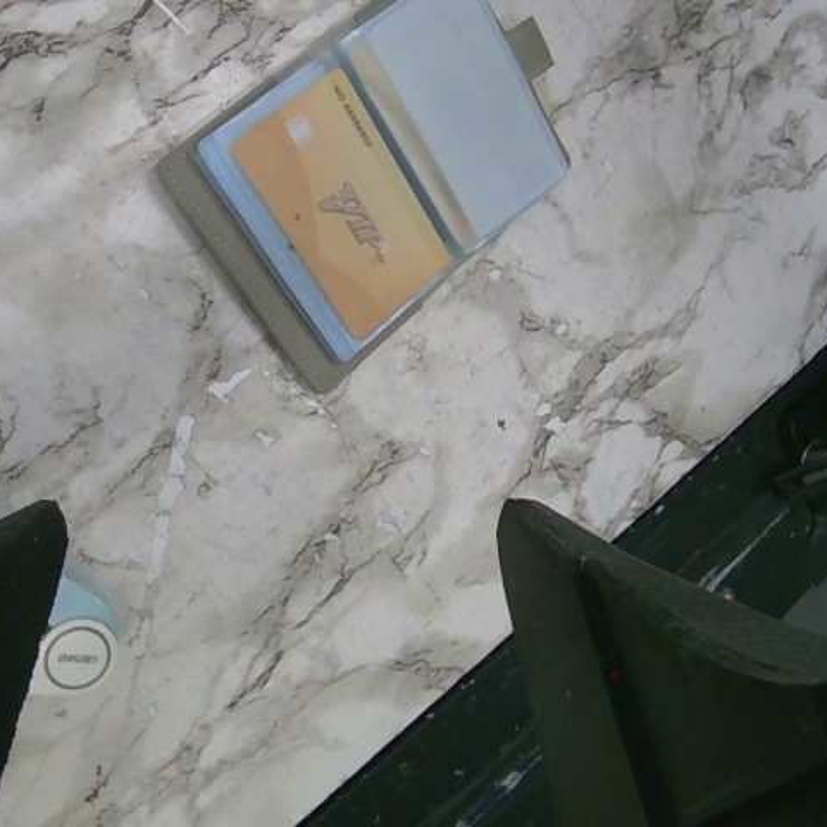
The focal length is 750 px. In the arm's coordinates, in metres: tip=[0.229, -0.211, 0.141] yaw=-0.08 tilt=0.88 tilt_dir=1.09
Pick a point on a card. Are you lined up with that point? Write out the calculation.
Card: pixel (312, 155)
Where the gripper would land if lowered straight down: (137, 445)
Gap right in the picture ≈ 0.062 m
Gap up in the picture ≈ 0.104 m
Picture right, in the arm's axes = (cos(yaw), sin(yaw)) = (cos(-0.08), sin(-0.08)) = (0.997, -0.080)
Picture up, in the arm's axes = (-sin(yaw), cos(yaw)) = (0.080, 0.997)
Move = gap right × picture right + gap up × picture up = 0.062 × (0.997, -0.080) + 0.104 × (0.080, 0.997) = (0.070, 0.099) m
Target = tip + move = (0.229, -0.211) + (0.070, 0.099) = (0.299, -0.112) m
Length of the move = √(0.070² + 0.099²) = 0.121 m
Lined up (within 0.02 m)? 0.121 ≥ 0.02, so no
